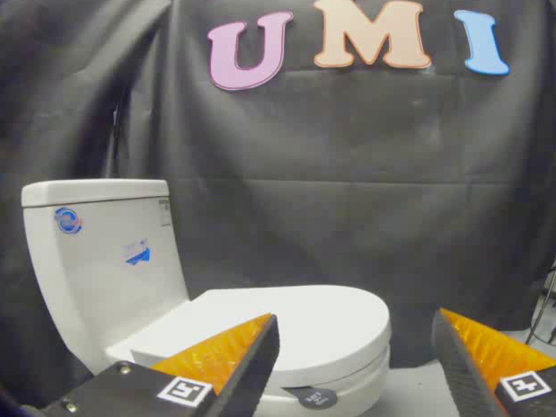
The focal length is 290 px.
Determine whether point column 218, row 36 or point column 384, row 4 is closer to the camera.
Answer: Point column 384, row 4
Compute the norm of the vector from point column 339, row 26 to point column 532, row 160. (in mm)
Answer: Roughly 785 mm
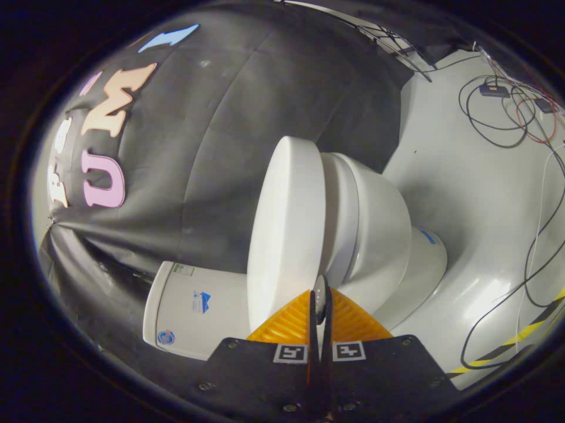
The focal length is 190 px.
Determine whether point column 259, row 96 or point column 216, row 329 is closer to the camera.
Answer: Point column 216, row 329
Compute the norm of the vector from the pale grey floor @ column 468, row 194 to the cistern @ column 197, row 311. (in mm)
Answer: Roughly 787 mm
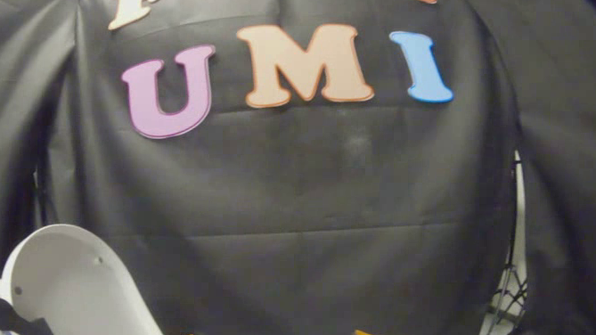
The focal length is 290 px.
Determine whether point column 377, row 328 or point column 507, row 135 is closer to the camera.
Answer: Point column 377, row 328
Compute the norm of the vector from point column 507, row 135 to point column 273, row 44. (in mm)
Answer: Roughly 835 mm
